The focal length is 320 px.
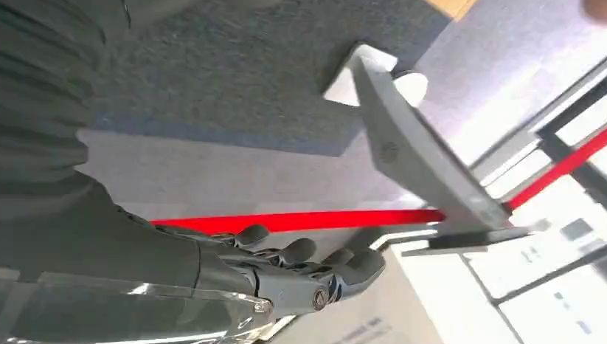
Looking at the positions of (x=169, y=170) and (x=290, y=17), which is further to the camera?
(x=169, y=170)

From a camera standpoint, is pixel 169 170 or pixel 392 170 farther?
pixel 169 170

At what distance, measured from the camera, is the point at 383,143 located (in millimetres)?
1383

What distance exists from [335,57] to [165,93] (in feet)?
2.65

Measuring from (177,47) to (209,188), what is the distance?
97.2 cm

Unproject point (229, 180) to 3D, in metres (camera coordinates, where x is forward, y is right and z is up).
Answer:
(2.015, -0.466, -0.054)

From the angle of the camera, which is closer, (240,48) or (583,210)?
(240,48)

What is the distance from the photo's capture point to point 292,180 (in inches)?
90.32

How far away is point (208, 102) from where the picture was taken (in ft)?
4.89

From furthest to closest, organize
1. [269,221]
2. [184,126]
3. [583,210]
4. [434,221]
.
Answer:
1. [583,210]
2. [184,126]
3. [434,221]
4. [269,221]

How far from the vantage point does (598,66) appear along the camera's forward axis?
104.86 inches

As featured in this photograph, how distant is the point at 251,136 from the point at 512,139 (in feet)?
8.99

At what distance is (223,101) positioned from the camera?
1518 mm

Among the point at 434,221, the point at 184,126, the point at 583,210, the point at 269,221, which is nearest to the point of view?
the point at 269,221

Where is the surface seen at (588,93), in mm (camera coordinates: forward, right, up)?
(2850, 2565, 707)

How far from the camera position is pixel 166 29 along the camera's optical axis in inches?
45.39

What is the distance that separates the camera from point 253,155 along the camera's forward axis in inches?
75.54

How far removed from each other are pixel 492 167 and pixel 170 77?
3126 millimetres

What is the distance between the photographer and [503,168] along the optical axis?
3236 mm

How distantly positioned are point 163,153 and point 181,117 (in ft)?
0.81

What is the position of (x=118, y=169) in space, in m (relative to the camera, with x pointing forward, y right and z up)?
(1.567, -0.916, 0.012)

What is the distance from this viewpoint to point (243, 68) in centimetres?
141.7

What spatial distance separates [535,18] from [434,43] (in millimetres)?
721
